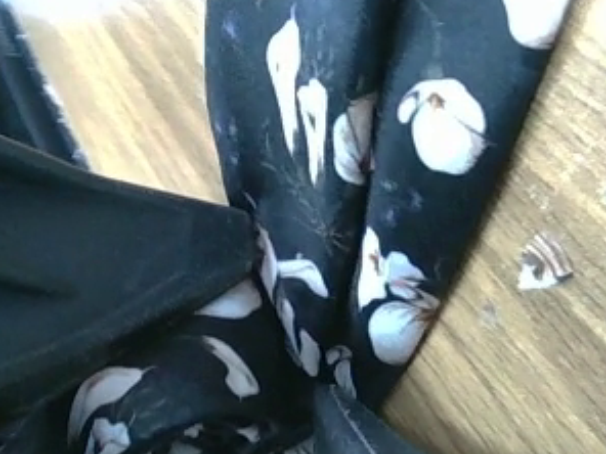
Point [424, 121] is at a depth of 11 centimetres.
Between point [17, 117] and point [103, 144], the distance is 8 centimetres.
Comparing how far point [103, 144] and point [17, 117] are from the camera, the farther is point [17, 117].
